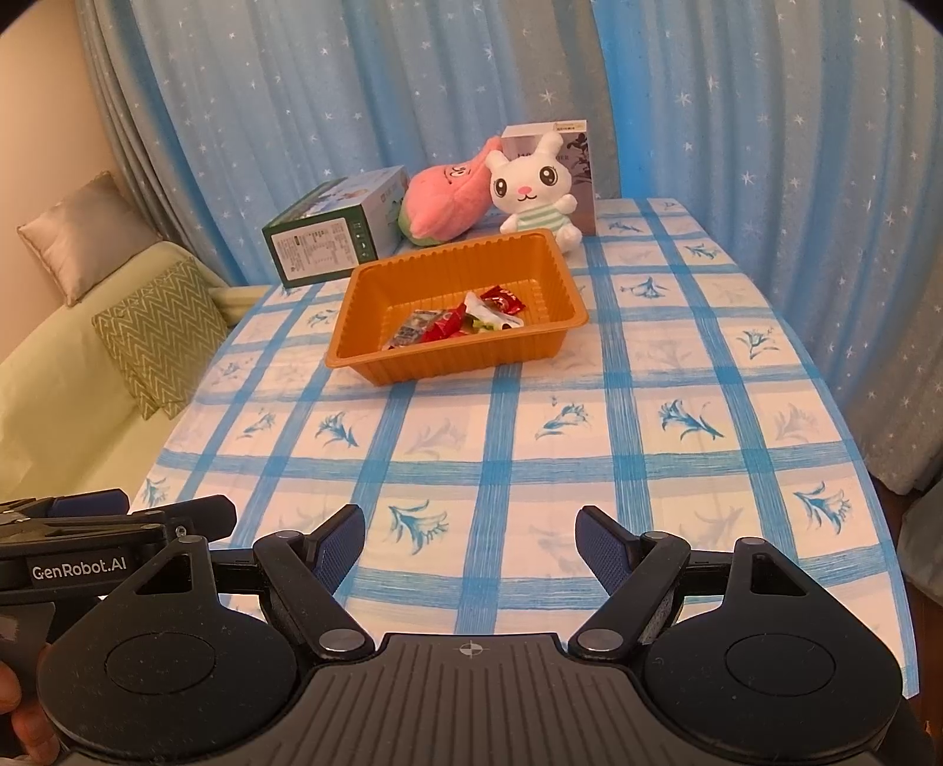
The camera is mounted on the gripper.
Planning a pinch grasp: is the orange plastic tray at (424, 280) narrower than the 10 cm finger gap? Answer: Nope.
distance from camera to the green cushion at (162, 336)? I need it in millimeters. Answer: It's roughly 1076 mm from the lens.
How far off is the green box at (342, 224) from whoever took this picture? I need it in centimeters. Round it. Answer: Close to 65 cm.
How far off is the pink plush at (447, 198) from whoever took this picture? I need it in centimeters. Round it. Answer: Depth: 67 cm.
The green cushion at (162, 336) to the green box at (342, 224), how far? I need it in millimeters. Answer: 838 mm or so.
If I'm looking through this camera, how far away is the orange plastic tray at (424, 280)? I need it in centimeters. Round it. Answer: 58 cm.
